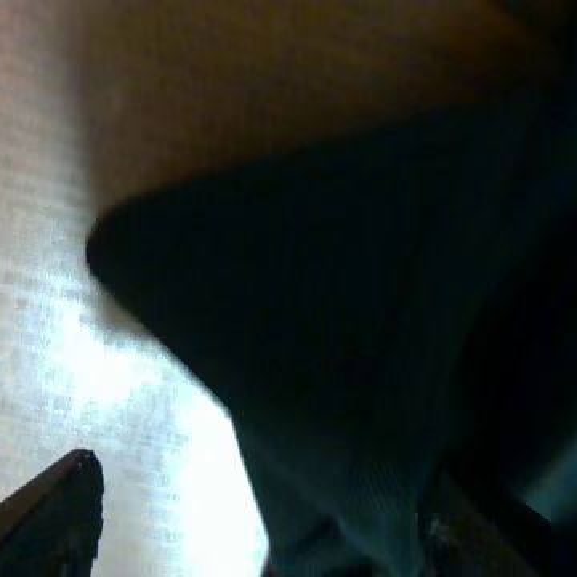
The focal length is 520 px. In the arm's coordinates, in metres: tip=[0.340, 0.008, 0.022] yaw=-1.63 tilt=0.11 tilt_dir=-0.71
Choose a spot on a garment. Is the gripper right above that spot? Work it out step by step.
Garment: pixel (452, 287)
Where the gripper would land: (235, 384)
Offset right in the image: about 0.048 m
Offset up in the image: about 0.025 m
Image right, in the arm's axes = (cos(yaw), sin(yaw)) = (cos(-1.63), sin(-1.63)) = (-0.059, -0.998)
Image up, in the arm's axes = (-sin(yaw), cos(yaw)) = (0.998, -0.059)
Move = offset right * image right + offset up * image up = 0.048 * (-0.059, -0.998) + 0.025 * (0.998, -0.059) = (0.022, -0.049) m
New position = tip + move = (0.340, 0.008) + (0.022, -0.049) = (0.362, -0.041) m
Distance to move = sqrt(0.022^2 + (-0.049)^2) = 0.054 m
Lined up (within 0.02 m)? 0.054 >= 0.02, so no
